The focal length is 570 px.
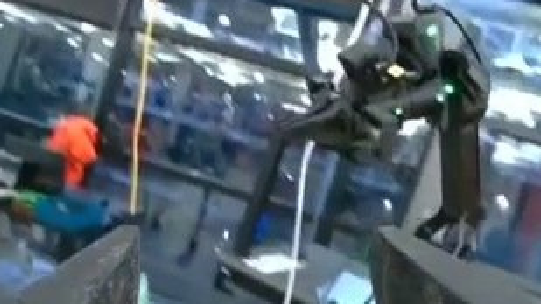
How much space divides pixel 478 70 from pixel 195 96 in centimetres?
298.0

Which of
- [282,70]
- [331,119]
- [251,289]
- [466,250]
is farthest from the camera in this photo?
[282,70]

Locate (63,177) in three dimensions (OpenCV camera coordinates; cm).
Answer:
(-88.8, 10.9, 234.4)

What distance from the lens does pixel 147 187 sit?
3.624 m

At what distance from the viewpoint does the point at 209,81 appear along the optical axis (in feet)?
11.809

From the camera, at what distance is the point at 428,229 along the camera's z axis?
2.795 ft

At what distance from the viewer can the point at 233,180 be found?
362.6 cm

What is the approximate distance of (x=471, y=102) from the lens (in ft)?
2.459

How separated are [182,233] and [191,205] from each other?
0.189m

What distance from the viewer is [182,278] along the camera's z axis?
360.3 centimetres

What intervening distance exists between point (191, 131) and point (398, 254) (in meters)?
3.564

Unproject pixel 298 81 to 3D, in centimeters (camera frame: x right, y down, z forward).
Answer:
(16.1, -44.1, 357.8)

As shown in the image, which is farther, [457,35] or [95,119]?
[95,119]

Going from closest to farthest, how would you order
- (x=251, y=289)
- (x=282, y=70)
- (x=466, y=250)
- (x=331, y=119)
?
(x=331, y=119)
(x=466, y=250)
(x=251, y=289)
(x=282, y=70)

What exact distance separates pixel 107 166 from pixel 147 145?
299 mm

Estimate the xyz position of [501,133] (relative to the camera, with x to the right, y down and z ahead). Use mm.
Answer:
(1380, -112, 3616)

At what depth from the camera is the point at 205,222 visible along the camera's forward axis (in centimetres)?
361.5

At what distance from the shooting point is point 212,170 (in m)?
3.626

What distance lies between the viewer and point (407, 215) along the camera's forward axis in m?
1.151

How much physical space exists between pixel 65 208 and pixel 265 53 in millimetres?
1880

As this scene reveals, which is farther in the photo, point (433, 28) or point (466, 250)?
point (466, 250)

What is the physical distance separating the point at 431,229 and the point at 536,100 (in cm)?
309.9

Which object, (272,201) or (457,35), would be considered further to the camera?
(272,201)
